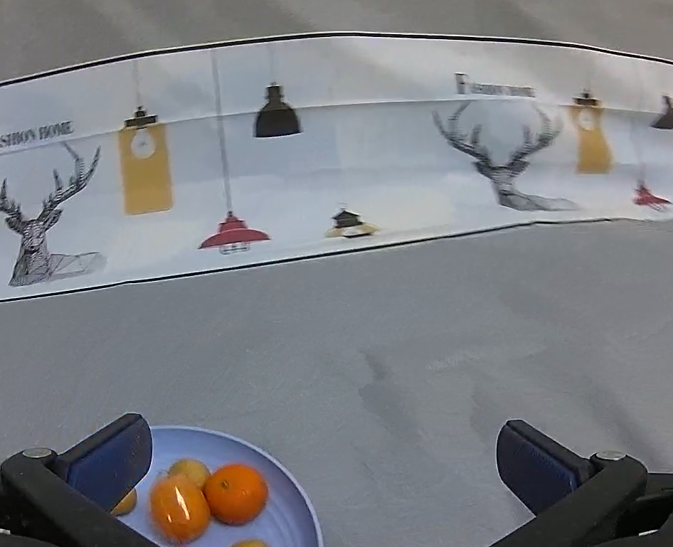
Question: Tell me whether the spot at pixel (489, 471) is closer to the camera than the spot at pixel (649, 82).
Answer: yes

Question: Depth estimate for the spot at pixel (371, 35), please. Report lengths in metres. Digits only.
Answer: 0.623

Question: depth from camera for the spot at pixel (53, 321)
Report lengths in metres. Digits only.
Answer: 0.483

